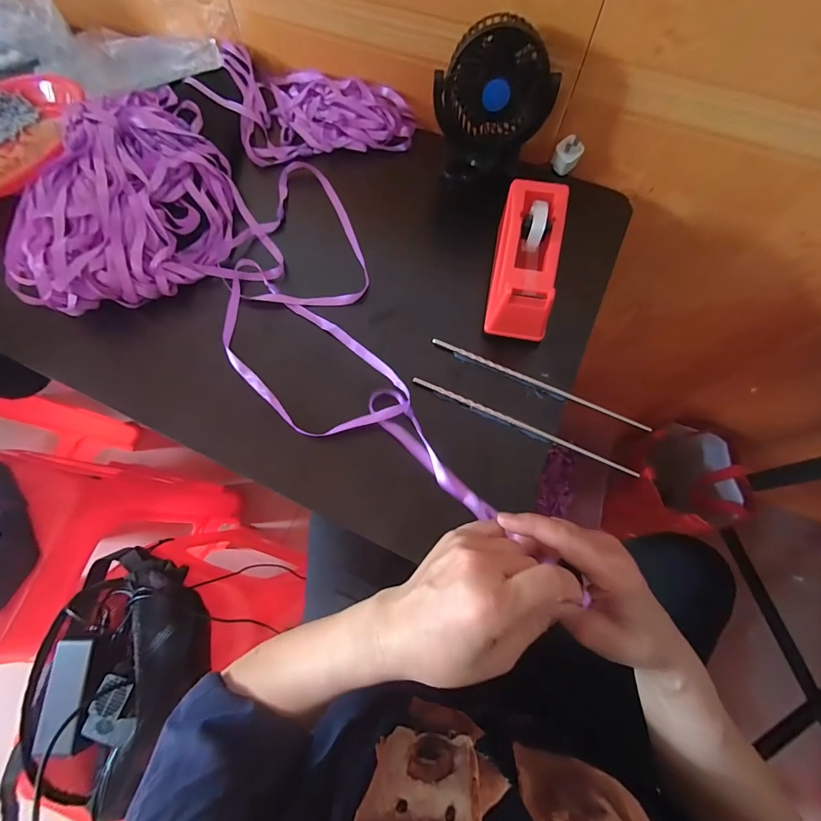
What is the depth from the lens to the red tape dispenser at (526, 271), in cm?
37.1
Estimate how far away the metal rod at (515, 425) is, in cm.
35.6
